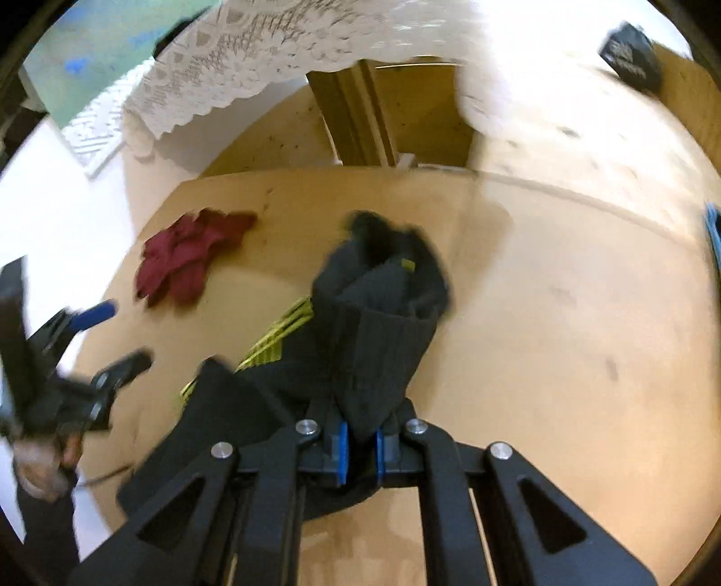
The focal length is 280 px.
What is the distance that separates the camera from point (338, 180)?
35.4 centimetres

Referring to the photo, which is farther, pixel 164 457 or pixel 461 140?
pixel 461 140

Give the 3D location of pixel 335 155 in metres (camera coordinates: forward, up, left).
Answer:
(1.039, 0.598, 0.109)

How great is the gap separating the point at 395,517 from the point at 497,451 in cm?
14.4

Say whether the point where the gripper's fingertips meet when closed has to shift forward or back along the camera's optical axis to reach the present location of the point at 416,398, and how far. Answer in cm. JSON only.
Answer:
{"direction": "forward", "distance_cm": 6.8}

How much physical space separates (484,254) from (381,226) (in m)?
0.131

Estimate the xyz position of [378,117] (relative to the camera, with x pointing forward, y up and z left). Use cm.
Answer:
(61.4, 47.7, -4.4)

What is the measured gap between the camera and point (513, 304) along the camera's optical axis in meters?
0.209

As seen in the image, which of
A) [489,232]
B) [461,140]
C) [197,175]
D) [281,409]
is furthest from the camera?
[461,140]

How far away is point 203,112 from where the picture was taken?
0.331 meters

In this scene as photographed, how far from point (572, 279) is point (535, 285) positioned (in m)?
0.042

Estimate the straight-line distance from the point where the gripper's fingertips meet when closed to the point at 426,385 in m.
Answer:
0.089

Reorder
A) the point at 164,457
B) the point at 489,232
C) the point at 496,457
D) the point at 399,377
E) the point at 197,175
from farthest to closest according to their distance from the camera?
the point at 197,175 → the point at 489,232 → the point at 164,457 → the point at 399,377 → the point at 496,457

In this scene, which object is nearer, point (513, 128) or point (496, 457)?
point (496, 457)

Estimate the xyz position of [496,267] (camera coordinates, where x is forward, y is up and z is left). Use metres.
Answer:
(0.229, 0.030, -0.122)

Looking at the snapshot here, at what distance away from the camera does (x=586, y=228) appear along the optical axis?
8.57 inches

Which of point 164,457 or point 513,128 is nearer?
point 164,457

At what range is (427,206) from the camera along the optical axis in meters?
0.286

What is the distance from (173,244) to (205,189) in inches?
10.22

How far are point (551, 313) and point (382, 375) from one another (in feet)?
0.591

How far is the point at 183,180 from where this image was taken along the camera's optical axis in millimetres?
565

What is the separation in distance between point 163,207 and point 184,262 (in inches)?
16.23

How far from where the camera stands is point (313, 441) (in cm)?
7.6

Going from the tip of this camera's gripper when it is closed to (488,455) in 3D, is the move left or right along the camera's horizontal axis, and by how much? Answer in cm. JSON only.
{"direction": "right", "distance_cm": 3.5}

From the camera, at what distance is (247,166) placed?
728 millimetres

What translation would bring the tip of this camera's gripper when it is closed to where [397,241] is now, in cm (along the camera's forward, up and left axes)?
(2.5, 7.0, -1.9)

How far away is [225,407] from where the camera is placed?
192mm
